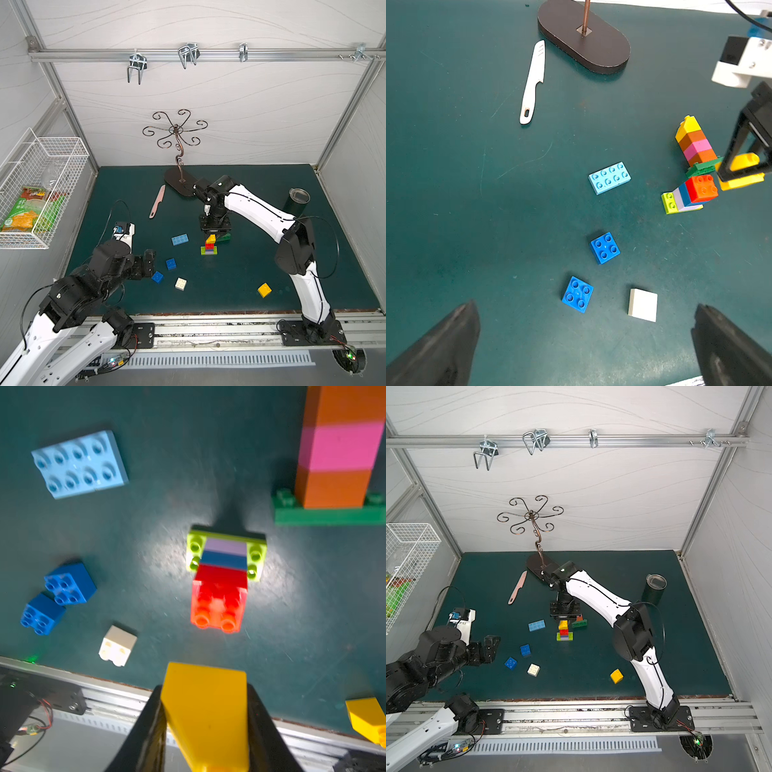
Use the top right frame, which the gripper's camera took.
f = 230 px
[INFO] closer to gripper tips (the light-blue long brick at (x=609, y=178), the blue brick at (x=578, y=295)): blue brick
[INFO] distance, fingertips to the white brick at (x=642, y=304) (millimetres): 234
